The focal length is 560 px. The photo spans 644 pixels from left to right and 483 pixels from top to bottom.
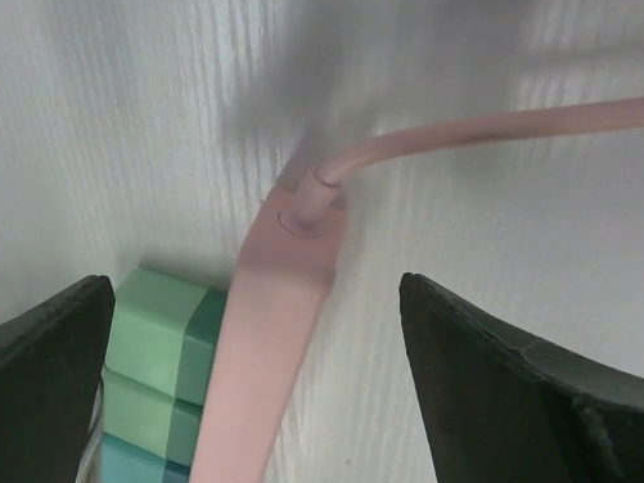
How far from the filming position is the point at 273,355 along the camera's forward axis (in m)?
0.171

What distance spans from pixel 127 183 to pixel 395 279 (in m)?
0.103

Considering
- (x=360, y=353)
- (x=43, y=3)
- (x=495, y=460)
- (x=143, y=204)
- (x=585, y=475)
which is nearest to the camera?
(x=585, y=475)

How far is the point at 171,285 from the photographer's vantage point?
0.209 metres

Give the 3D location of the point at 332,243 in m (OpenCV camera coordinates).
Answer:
(0.003, 0.000, 0.167)

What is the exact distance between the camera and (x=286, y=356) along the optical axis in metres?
0.171

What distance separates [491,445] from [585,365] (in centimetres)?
1.9

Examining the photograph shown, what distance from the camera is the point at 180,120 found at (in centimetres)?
18.1

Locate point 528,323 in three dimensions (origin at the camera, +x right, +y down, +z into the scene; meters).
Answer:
(0.071, 0.028, 0.202)

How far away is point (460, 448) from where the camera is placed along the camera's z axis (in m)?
0.107

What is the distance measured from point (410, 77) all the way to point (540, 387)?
107 mm

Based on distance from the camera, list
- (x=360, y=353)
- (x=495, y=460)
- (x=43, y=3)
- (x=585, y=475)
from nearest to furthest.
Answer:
1. (x=585, y=475)
2. (x=495, y=460)
3. (x=43, y=3)
4. (x=360, y=353)

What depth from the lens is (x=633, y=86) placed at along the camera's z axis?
156 millimetres

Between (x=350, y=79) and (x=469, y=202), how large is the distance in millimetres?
55

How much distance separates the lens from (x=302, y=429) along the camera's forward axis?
25.2 cm

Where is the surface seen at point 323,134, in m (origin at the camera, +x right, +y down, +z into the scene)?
(0.000, -0.034, 0.176)

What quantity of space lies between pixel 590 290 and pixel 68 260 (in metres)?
0.195

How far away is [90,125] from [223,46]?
58mm

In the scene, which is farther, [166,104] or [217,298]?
[217,298]

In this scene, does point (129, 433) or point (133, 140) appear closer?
point (133, 140)

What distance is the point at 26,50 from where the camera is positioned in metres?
0.175

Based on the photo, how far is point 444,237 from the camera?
0.189 metres

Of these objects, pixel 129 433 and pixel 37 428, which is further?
pixel 129 433
